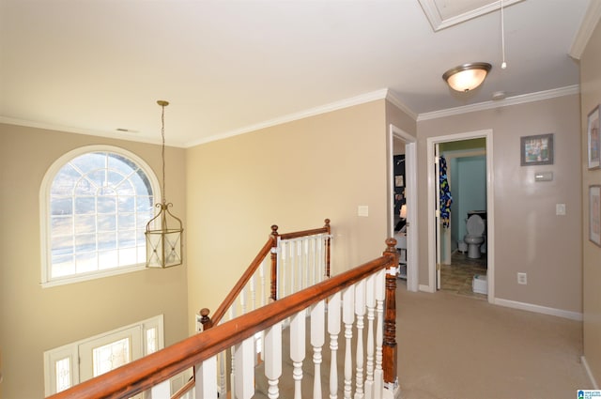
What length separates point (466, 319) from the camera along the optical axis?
282cm

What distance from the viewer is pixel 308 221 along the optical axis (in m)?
3.52

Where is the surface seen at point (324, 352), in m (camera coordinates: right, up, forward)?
(0.18, -1.18, 2.13)

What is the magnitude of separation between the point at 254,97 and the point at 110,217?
3328 mm

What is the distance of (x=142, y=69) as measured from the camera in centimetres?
239

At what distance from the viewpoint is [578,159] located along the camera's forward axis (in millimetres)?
2766

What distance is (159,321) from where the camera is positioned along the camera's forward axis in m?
4.88

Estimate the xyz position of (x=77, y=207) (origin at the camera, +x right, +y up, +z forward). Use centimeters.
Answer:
(-338, -13, 420)

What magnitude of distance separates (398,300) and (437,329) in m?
0.75

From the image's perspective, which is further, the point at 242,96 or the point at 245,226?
the point at 245,226

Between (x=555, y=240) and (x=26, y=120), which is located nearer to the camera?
(x=555, y=240)

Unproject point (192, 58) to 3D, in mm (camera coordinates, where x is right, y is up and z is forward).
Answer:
(-863, 1131, 2223)

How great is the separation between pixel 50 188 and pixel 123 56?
9.49ft

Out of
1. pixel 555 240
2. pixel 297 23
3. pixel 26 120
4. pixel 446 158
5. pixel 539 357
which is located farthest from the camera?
pixel 446 158

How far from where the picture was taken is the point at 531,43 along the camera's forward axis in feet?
6.70

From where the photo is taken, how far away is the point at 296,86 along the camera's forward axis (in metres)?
2.76

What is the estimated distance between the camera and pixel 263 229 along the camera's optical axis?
4035mm

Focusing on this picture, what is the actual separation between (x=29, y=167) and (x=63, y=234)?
1.01 m

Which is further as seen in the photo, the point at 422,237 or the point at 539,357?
the point at 422,237

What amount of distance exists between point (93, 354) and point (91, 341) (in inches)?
8.8

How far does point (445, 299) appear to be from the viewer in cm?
336

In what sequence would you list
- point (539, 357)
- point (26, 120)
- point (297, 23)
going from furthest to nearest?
point (26, 120) → point (539, 357) → point (297, 23)

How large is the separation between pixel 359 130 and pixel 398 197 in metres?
2.37
